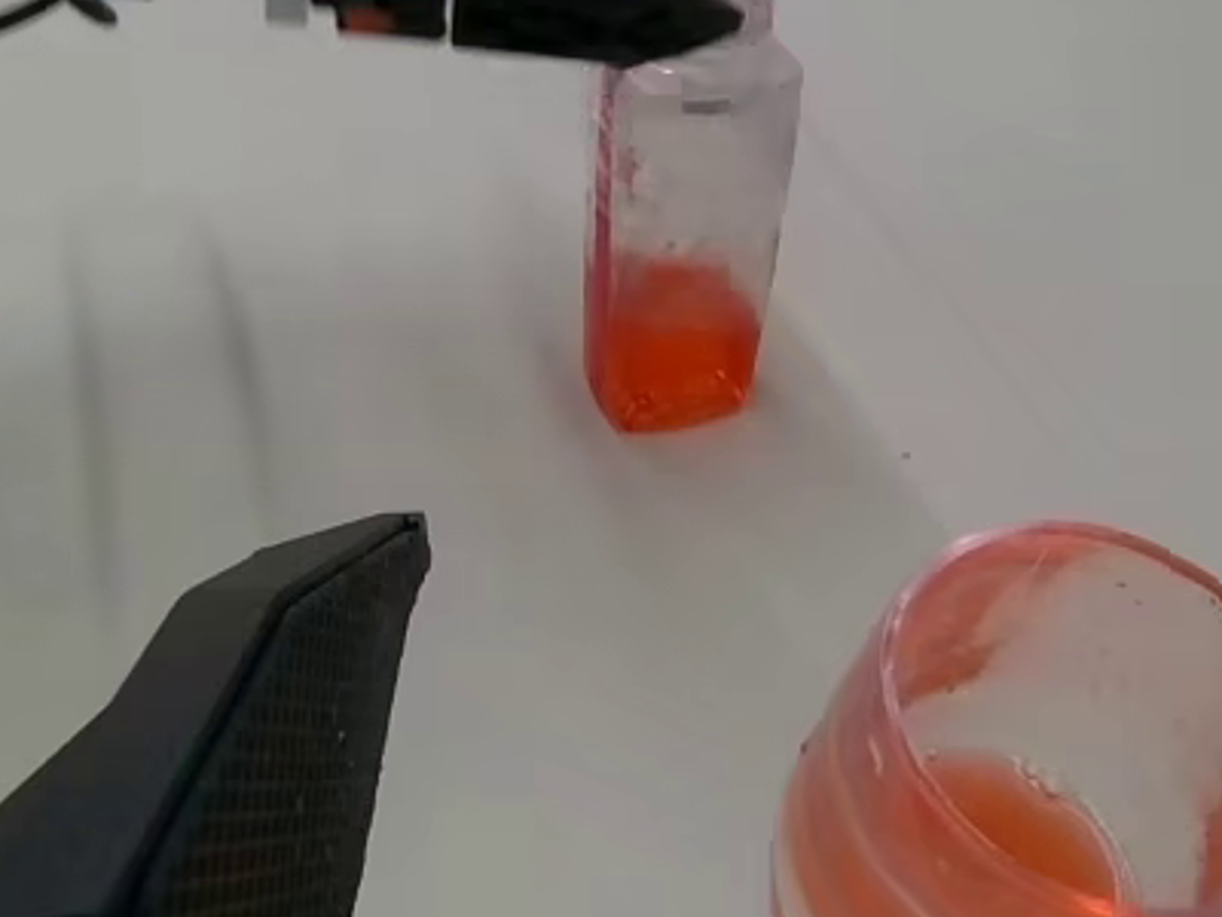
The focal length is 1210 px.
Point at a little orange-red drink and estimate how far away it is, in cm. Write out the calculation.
Pixel: (673, 353)
Edge pixels: (588, 345), (756, 345)
Span in the image = 756 − 588 = 168 px
True span ≈ 5.5 cm
Depth = focal length × true span / span in the image = 1210 × 5.5 / 168 = 39.6 cm
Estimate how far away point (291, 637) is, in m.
0.075
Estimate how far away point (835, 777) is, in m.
0.169
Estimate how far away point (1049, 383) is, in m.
0.455
